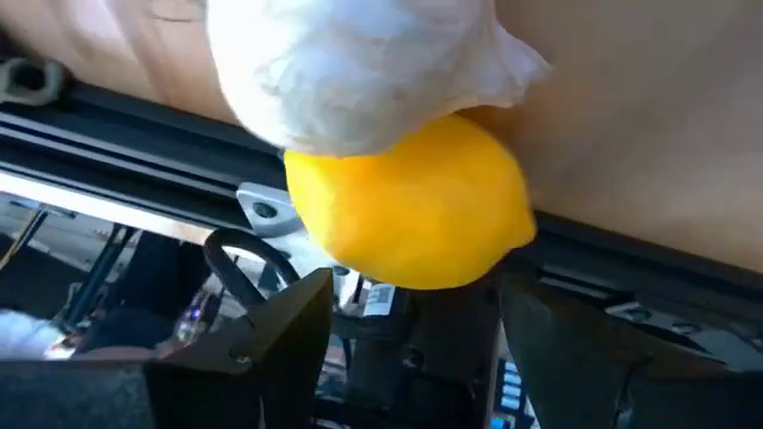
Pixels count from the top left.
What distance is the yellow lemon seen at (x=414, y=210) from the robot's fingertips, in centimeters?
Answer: 3cm
